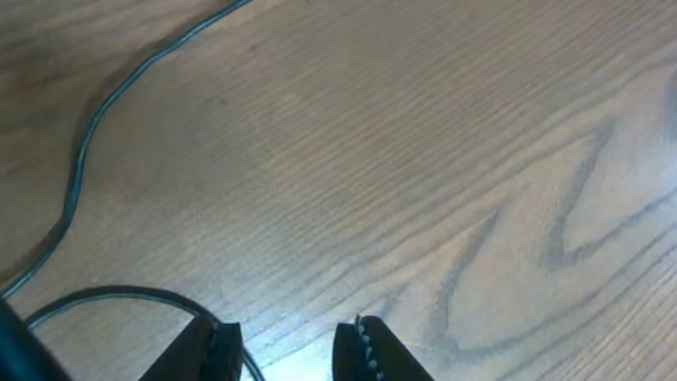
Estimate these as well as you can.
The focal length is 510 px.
In this image, the depth of pixel [442, 336] is roughly 11.9 inches.
Of pixel [0, 190] and pixel [434, 227], the shallower in depth is pixel [0, 190].
Pixel [363, 52] lies at roughly 12.4 inches from the camera.
Pixel [0, 190] and pixel [434, 227] sit about 9.5 inches from each other.
